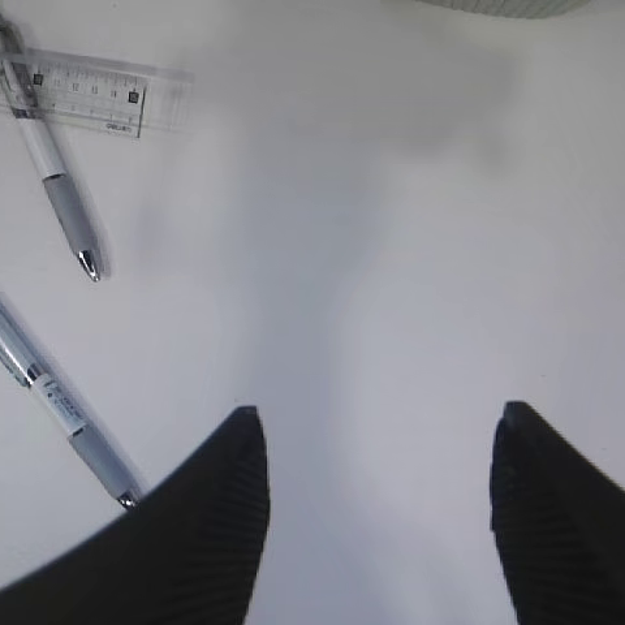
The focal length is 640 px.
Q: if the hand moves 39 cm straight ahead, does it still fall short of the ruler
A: no
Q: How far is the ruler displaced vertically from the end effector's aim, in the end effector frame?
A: up: 3.1 cm
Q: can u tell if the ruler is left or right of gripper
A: left
